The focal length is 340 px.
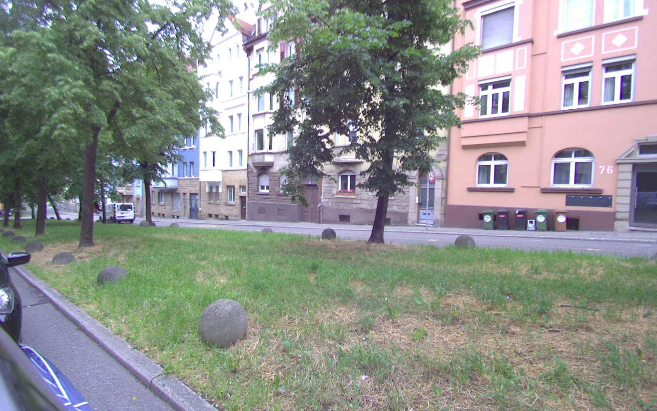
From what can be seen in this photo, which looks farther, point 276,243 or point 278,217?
point 278,217

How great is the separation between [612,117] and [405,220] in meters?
10.0

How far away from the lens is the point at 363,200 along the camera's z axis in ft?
71.2

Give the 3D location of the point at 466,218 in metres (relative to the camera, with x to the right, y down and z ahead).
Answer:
(7.22, 0.71, 17.24)

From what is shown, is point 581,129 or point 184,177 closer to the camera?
point 581,129

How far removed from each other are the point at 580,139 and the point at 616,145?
1.19m

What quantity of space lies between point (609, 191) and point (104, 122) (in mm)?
17532

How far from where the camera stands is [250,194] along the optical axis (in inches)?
1170

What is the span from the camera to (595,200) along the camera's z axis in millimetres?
13896

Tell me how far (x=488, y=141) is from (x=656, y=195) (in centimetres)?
636

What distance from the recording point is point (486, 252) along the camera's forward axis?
693 centimetres

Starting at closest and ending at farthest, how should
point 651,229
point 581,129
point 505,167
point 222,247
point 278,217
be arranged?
1. point 222,247
2. point 651,229
3. point 581,129
4. point 505,167
5. point 278,217

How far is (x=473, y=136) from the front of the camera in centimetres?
1687

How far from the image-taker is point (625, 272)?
4.84m

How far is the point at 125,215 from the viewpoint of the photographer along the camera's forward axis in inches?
1251

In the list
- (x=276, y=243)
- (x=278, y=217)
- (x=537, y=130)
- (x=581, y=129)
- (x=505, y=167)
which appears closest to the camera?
(x=276, y=243)

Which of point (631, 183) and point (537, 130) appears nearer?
point (631, 183)

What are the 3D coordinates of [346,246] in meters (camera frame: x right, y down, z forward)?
(0.60, 1.05, 8.84)

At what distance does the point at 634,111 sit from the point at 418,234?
9.39 metres

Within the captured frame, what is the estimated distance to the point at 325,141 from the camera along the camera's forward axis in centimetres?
824

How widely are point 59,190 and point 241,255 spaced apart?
92.8 ft

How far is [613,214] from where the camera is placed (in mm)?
13414

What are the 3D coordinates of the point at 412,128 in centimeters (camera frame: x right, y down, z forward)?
(215, -177, 823)
